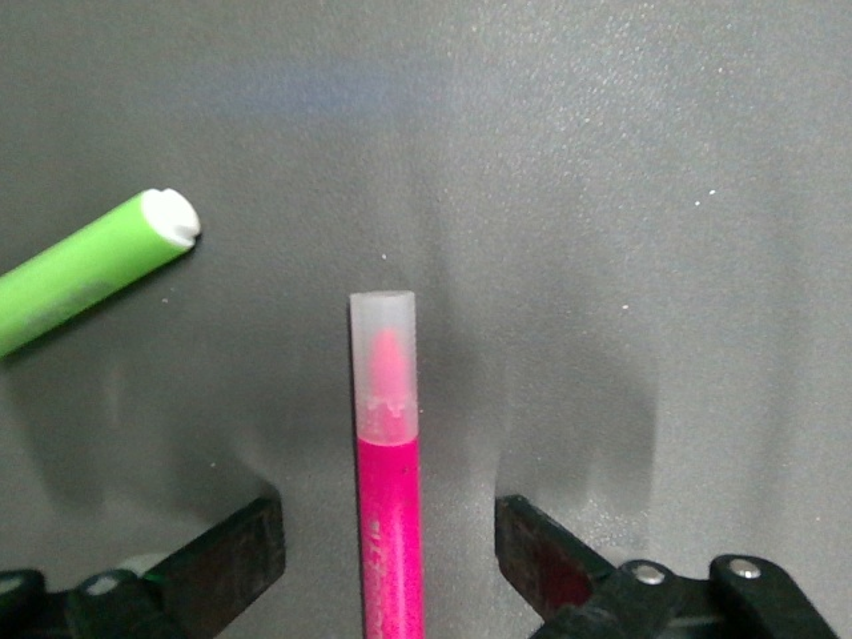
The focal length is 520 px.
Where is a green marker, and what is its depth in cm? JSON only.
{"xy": [79, 274], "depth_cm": 11.6}
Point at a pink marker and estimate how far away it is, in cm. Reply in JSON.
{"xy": [388, 481], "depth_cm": 12.6}
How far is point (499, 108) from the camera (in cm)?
12.0
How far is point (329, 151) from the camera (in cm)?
12.2
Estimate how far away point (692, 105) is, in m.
0.119
